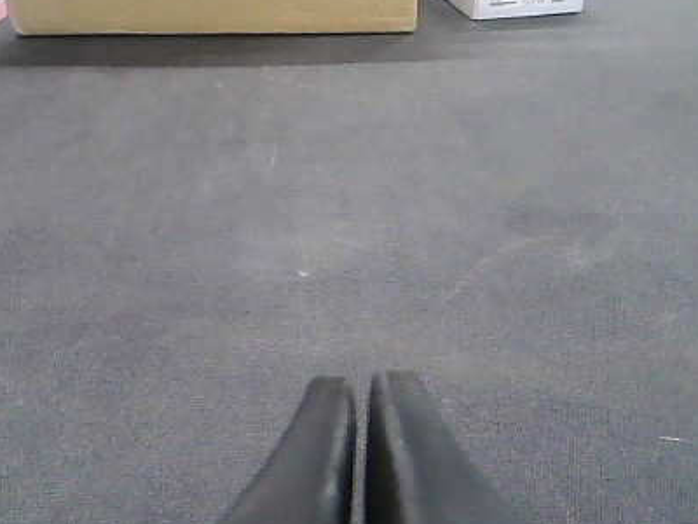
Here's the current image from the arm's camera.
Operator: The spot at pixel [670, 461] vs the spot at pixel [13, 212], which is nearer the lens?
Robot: spot at pixel [670, 461]
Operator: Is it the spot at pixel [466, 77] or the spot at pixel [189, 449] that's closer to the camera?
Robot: spot at pixel [189, 449]
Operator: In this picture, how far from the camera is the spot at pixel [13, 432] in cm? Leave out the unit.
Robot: 37.7
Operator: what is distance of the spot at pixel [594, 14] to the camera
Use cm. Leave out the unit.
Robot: 102.8
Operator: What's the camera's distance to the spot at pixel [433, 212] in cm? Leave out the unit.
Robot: 55.7
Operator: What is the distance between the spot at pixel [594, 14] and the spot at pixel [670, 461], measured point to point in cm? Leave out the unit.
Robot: 79.3
